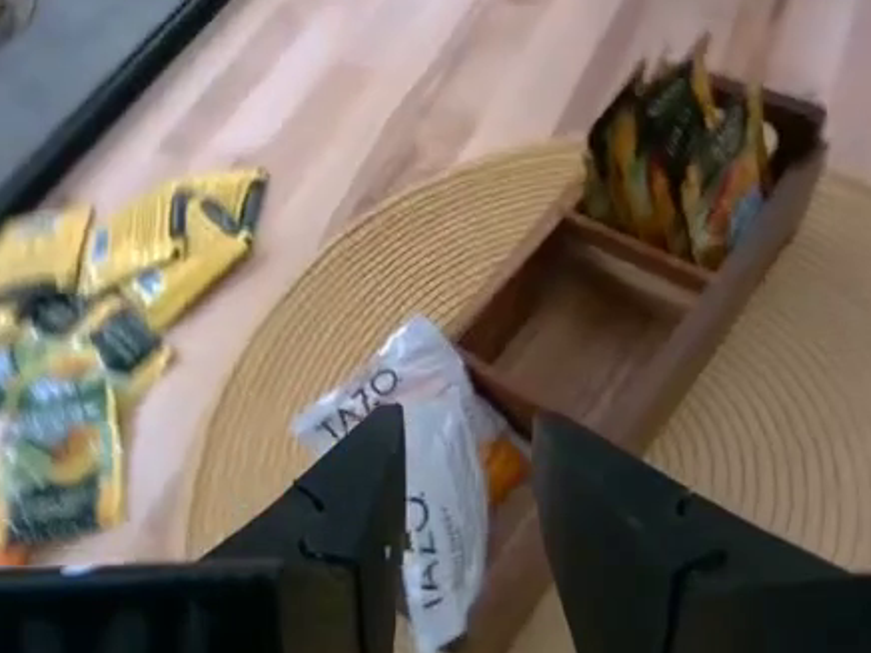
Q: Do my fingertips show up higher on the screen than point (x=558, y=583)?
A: yes
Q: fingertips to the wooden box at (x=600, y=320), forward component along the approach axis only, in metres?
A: 0.173
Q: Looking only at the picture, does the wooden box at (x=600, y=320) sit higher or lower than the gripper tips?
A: higher
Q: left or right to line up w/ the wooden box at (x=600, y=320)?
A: right
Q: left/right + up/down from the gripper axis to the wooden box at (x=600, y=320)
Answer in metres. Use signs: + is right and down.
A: 0.070, 0.041
